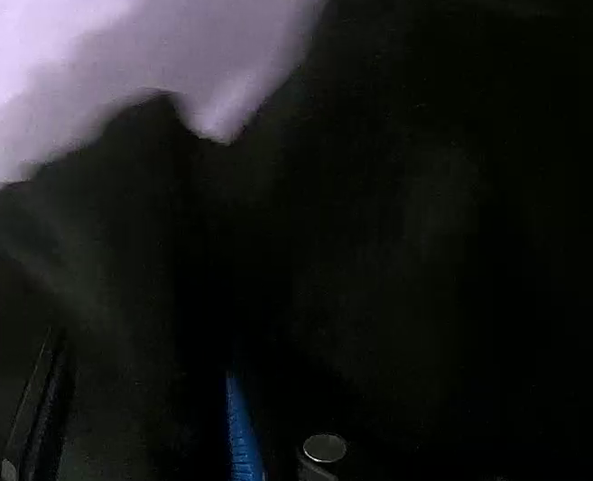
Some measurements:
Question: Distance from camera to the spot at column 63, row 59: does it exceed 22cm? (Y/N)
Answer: Y

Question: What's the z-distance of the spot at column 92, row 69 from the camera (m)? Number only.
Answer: 0.258

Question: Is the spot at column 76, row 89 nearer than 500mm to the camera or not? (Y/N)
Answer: Y

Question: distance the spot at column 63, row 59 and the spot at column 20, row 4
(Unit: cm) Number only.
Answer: 7.8

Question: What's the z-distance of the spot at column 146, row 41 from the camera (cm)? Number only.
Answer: 23.3

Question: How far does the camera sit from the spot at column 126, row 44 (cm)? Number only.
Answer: 24.1

